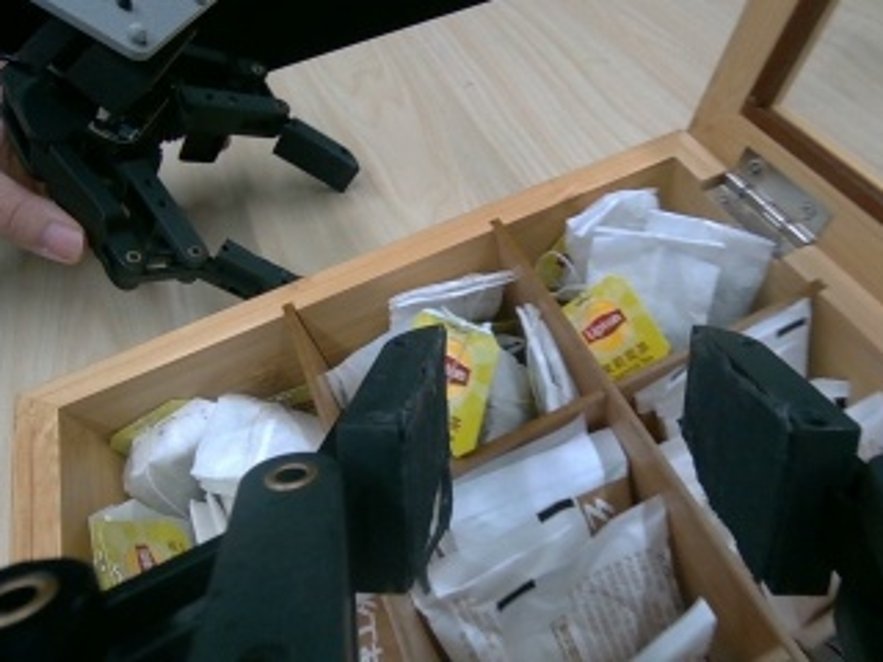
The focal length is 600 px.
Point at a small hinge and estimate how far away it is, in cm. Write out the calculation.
Position in the image: (771, 205)
Edges: (752, 230), (790, 179)
Span in pixels = sqrt((790 - 752)^2 + (230 - 179)^2) = 64 px
Real span ≈ 1.9 cm
Depth = focal length * real span / span in pixels = 600 * 1.9 / 64 = 17.8 cm
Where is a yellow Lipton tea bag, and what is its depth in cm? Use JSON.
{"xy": [616, 324], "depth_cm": 18.4}
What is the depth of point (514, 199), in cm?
20.1
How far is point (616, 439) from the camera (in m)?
0.162
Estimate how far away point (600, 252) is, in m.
0.186
